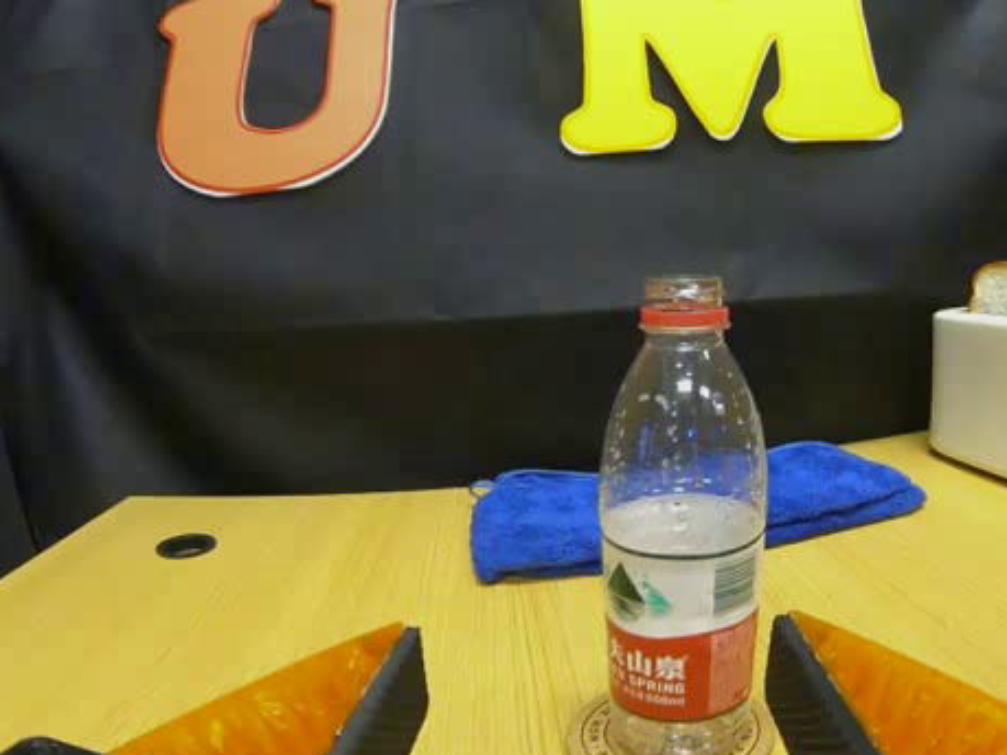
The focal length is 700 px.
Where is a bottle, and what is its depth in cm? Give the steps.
Position in the image: (683, 448)
Endpoints: (602, 521), (764, 521)
Span in pixels = 764 - 602 = 162 px
Actual span: about 5.4 cm
Distance = focal length * actual span / span in pixels = 700 * 5.4 / 162 = 23.3 cm
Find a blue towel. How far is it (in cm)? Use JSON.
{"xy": [830, 488], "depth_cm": 50.6}
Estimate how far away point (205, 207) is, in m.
0.585
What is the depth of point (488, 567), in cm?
43.3
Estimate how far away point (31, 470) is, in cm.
54.8
